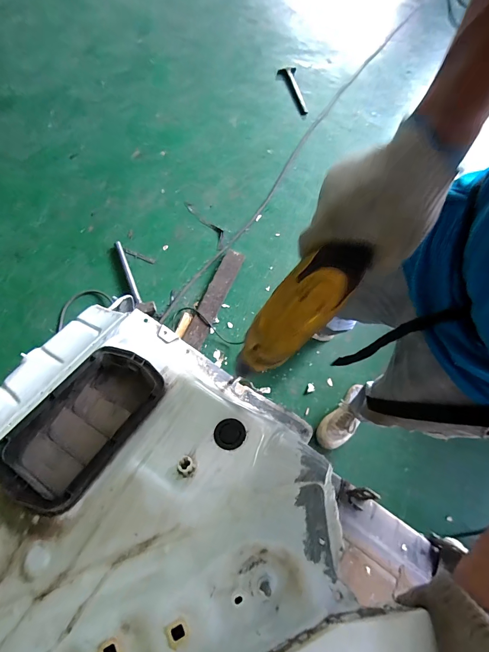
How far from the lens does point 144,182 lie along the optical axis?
151.4 cm

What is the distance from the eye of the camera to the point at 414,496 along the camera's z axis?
3.810ft

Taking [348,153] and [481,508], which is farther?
[348,153]

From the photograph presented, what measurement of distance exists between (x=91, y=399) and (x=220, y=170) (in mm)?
1360

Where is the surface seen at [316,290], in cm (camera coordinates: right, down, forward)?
(6.0, -2.9, 27.0)

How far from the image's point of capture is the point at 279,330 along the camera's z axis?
0.320 meters

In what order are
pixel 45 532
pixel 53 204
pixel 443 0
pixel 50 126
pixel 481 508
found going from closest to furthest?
pixel 45 532 → pixel 481 508 → pixel 53 204 → pixel 50 126 → pixel 443 0

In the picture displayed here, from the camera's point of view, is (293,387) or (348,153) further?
(348,153)

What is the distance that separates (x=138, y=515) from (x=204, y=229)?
121.2 centimetres

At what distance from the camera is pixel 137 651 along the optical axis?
0.808 feet

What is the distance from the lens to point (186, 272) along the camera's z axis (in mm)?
1296

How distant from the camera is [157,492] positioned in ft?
1.019

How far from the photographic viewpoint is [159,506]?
0.997 ft

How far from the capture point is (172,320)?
48.73 inches

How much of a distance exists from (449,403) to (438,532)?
3.057ft

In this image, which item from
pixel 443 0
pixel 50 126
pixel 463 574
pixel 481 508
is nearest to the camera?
pixel 463 574

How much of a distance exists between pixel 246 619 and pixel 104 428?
0.231 metres

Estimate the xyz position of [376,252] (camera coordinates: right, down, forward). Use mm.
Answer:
(112, -62, 277)

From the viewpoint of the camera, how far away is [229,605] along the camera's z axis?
0.265 meters

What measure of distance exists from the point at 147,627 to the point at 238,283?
112.2 cm

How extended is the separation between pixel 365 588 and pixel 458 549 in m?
0.203

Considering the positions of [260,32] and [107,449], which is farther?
[260,32]

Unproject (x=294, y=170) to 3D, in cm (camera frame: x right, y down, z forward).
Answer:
(23.0, -71.5, 150.4)
